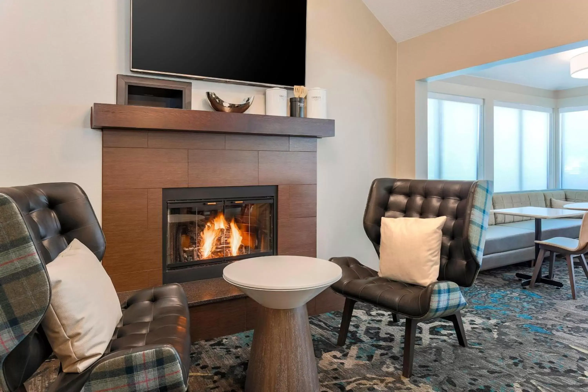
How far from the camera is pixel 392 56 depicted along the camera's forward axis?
3793mm

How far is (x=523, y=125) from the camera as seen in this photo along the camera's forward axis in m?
6.42

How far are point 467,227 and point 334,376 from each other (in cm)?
112

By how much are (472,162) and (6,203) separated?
5.63 metres

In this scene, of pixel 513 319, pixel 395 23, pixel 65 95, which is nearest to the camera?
pixel 65 95

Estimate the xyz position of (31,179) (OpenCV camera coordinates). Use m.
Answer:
(-1.53, -0.10, 2.34)

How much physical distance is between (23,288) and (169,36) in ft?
6.67

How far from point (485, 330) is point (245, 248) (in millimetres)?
1783

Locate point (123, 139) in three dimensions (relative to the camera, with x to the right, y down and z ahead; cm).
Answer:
(-108, -36, 253)

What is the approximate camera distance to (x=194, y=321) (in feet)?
8.09

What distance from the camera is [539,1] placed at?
2709 mm

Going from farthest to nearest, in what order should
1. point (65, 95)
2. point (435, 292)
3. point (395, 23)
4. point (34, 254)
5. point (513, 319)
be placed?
1. point (395, 23)
2. point (513, 319)
3. point (65, 95)
4. point (435, 292)
5. point (34, 254)

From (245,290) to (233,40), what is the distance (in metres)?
1.94

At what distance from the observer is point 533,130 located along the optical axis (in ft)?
21.6

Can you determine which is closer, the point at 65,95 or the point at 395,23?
the point at 65,95

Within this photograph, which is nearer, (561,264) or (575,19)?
(575,19)

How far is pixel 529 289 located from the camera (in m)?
3.69

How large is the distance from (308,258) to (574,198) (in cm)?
584

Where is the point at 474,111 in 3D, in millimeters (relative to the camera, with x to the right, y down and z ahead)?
(2539, -1193, 5641)

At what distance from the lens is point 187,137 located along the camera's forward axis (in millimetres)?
2727

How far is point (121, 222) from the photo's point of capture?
256 centimetres

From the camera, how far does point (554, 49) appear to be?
2.69m

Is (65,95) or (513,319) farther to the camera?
(513,319)
